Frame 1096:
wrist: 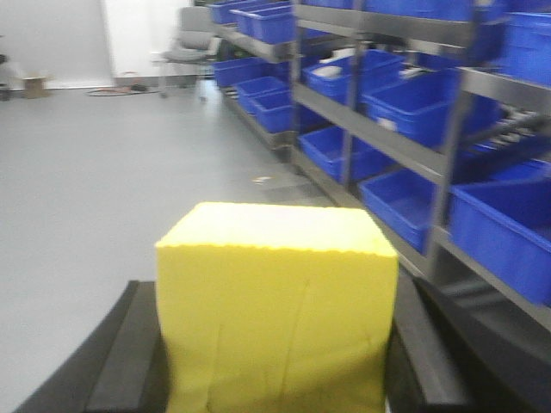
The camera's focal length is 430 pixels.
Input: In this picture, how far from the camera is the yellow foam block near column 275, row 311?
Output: 0.09 m
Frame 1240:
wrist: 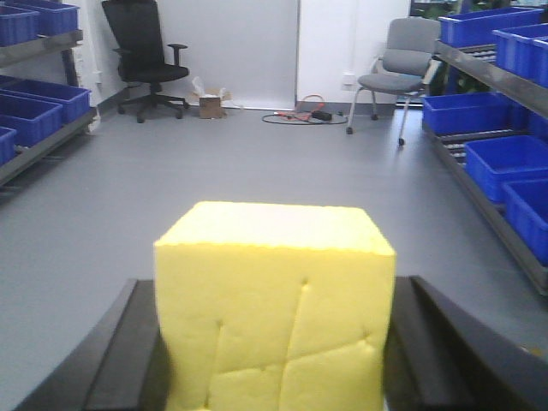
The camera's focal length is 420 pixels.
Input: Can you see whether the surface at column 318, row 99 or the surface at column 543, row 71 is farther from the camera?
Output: the surface at column 318, row 99
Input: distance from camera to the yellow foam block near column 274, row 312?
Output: 0.09 m
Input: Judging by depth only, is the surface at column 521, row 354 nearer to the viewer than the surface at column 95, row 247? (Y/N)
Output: Y
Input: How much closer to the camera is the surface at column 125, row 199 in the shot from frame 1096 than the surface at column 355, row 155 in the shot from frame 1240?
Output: 0.66 m
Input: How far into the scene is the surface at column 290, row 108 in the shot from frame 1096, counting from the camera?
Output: 2.74 m
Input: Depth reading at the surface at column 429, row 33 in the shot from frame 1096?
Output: 1.41 m
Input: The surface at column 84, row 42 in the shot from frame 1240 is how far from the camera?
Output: 3.20 m
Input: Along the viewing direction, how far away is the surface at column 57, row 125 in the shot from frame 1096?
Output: 3.37 m
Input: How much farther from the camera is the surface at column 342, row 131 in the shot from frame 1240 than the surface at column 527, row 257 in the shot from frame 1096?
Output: 2.26 m
